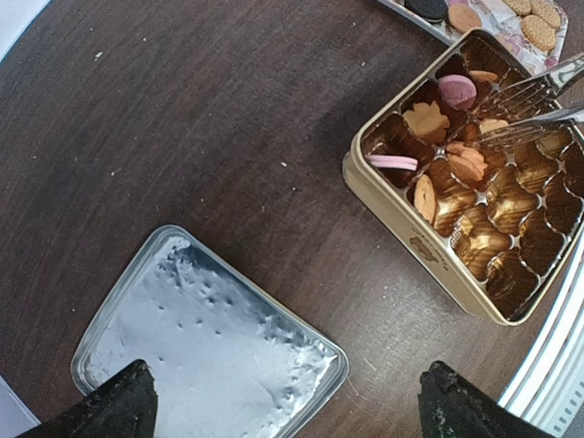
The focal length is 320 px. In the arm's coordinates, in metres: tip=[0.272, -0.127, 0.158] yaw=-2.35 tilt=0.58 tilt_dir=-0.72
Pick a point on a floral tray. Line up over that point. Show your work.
Floral tray: at (499, 19)
Where the gripper would land: (295, 316)
Error right in the image: about 0.237 m
Error up in the image: about 0.302 m
Image right, in the arm's axes = (cos(yaw), sin(yaw)) = (cos(-2.35), sin(-2.35)) = (-0.703, -0.711)
Image up, in the arm's axes = (-sin(yaw), cos(yaw)) = (0.711, -0.703)
Move = error right * image right + error up * image up = 0.237 * (-0.703, -0.711) + 0.302 * (0.711, -0.703) = (0.048, -0.381) m
New position = tip + move = (0.272, -0.127) + (0.048, -0.381) = (0.320, -0.508) m
Length of the move = sqrt(0.048^2 + (-0.381)^2) = 0.384 m
Lined up before the move (within 0.02 m)? 0.384 >= 0.02, so no
